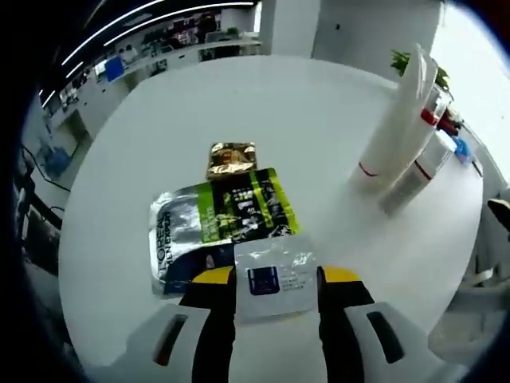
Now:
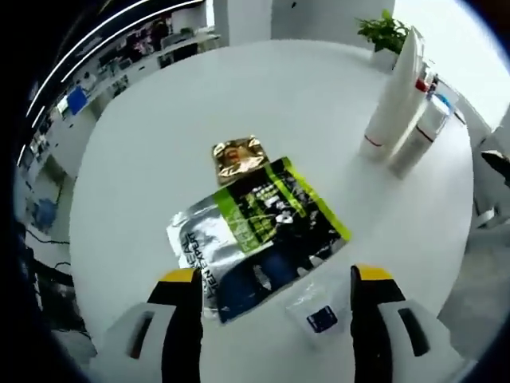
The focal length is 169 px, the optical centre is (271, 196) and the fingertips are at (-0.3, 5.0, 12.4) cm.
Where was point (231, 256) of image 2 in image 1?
[192, 241]
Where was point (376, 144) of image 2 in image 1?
[368, 173]
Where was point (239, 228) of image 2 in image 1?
[207, 220]
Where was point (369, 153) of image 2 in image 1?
[360, 182]
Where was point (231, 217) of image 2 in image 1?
[204, 209]
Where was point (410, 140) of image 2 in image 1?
[406, 174]
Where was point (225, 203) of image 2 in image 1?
[205, 195]
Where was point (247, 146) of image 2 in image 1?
[242, 151]
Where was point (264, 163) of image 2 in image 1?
[251, 169]
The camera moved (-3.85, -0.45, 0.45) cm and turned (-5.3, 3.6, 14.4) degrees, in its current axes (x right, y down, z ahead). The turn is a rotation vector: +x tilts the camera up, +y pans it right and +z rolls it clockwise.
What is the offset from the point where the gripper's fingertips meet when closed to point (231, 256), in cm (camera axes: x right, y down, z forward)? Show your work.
Match in image 1: (192, 241)
Lens distortion: too large to triangulate
Estimated depth ≈ 14.3 cm
Right of the camera ≈ -3.6 cm
Down from the camera ≈ 5.4 cm
From the fingertips = (right, down, depth) − fingertips = (-3.6, 5.4, 14.3) − (-0.3, 5.0, 12.4) = (-3.3, 0.4, 1.9) cm
Between the fingers? no
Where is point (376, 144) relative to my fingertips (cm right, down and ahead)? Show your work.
Match in image 1: (368, 173)
Lens distortion: too large to triangulate
Estimated depth ≈ 17.0 cm
Right of the camera ≈ 12.9 cm
Down from the camera ≈ -6.4 cm
From the fingertips = (right, down, depth) − fingertips = (12.9, -6.4, 17.0) − (-0.3, 5.0, 12.4) = (13.2, -11.4, 4.6) cm
Between the fingers? no
